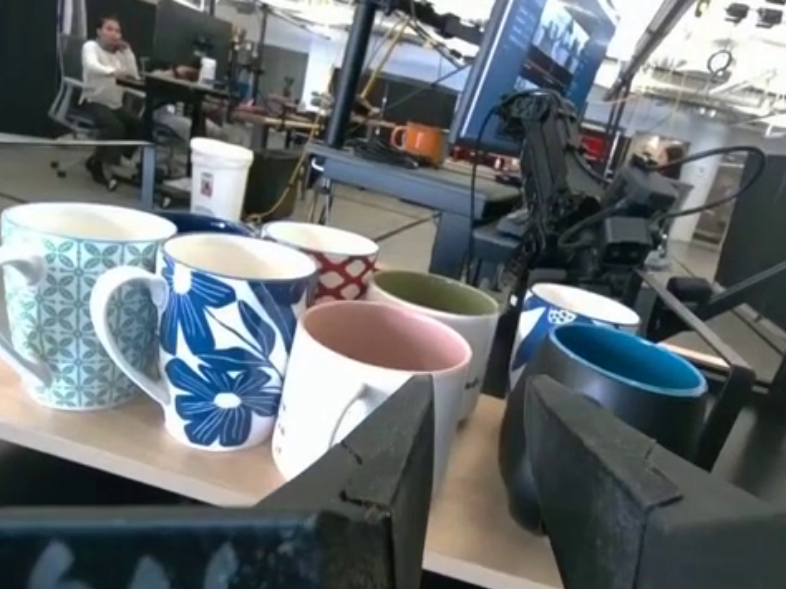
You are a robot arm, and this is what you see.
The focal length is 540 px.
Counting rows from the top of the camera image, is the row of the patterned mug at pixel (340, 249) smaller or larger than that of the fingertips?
Smaller.
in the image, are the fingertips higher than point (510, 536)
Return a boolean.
True.
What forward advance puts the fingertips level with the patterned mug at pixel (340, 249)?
25.6 cm.
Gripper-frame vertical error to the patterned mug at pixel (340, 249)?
Down 3.4 cm.
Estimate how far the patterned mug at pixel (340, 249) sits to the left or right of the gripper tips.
Left 7.3 cm.
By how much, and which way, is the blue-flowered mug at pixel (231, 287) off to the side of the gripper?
Left 10.7 cm.
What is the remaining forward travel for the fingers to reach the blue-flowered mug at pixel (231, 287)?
14.6 cm.
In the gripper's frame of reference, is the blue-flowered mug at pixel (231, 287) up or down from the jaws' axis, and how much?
Down 2.5 cm.
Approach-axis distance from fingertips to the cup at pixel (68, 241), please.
15.7 cm.
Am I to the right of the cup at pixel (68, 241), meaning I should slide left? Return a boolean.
True
